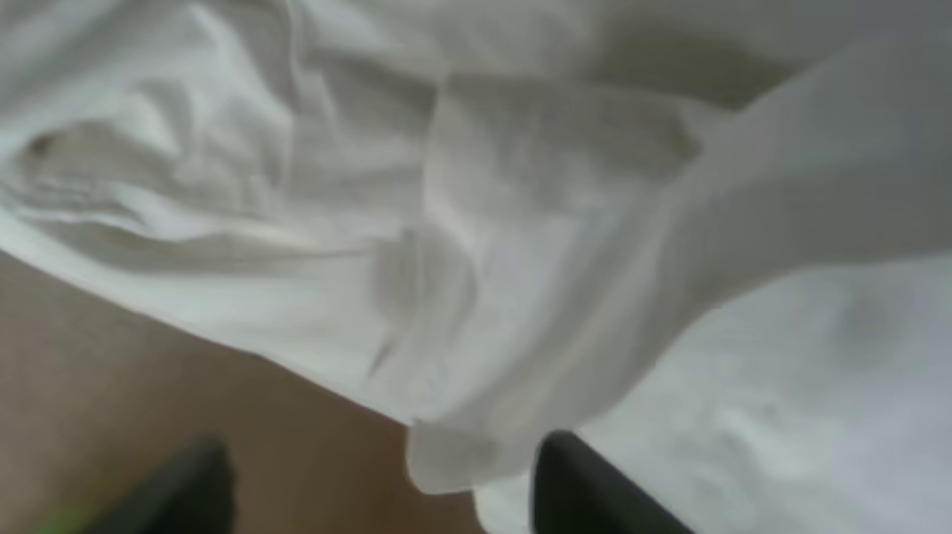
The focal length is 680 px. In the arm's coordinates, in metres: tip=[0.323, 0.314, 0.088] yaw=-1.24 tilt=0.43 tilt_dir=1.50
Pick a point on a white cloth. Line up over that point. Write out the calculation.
White cloth: at (570, 15)
Where the gripper would land: (489, 311)
Gap right in the image ≈ 0.009 m
Gap up in the image ≈ 0.061 m
Image right, in the arm's axes = (cos(yaw), sin(yaw)) = (cos(-1.24), sin(-1.24)) = (0.325, -0.946)
Image up, in the arm's axes = (-sin(yaw), cos(yaw)) = (0.946, 0.325)
Move = gap right × image right + gap up × image up = 0.009 × (0.325, -0.946) + 0.061 × (0.946, 0.325) = (0.061, 0.011) m
New position = tip + move = (0.323, 0.314) + (0.061, 0.011) = (0.384, 0.325) m
Distance to move = √(0.061² + 0.011²) = 0.062 m
Lined up before moving (within 0.02 m)? 0.062 ≥ 0.02, so no
